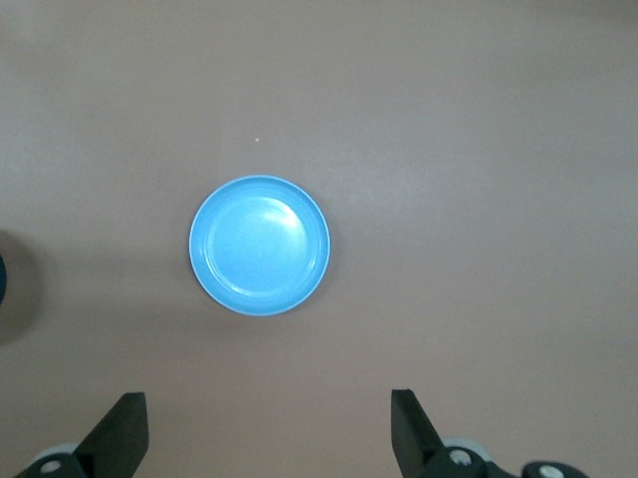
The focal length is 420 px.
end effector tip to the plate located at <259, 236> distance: 0.445 metres.
